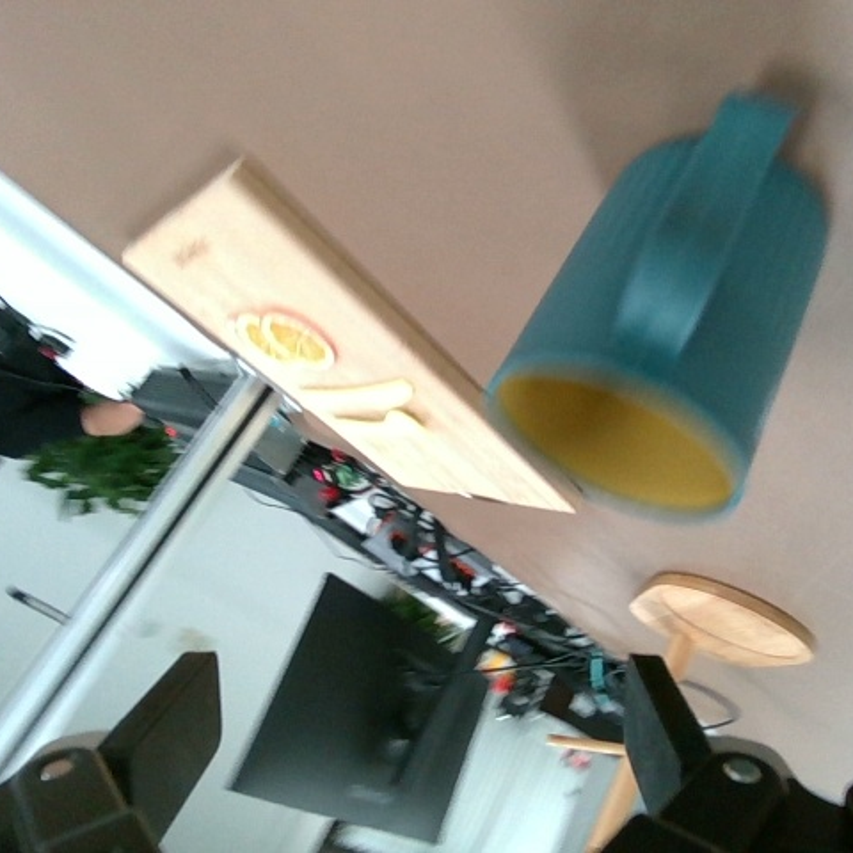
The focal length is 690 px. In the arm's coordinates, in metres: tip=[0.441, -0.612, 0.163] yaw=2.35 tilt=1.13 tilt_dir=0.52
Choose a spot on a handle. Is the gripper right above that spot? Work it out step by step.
Handle: at (679, 265)
Where the gripper would land: (582, 382)
Offset right in the picture ≈ 0.011 m
Offset up in the picture ≈ 0.031 m
Picture right, in the arm's axes = (cos(yaw), sin(yaw)) = (cos(2.35), sin(2.35)) = (-0.703, 0.711)
Picture up, in the arm's axes = (-sin(yaw), cos(yaw)) = (-0.711, -0.703)
Move = offset right · picture right + offset up · picture up = 0.011 · (-0.703, 0.711) + 0.031 · (-0.711, -0.703) = (-0.030, -0.014) m
New position = tip + move = (0.441, -0.612) + (-0.030, -0.014) = (0.411, -0.626) m
Distance to move = √((-0.030)² + (-0.014)²) = 0.033 m
Lined up (within 0.02 m)? 0.033 ≥ 0.02, so no
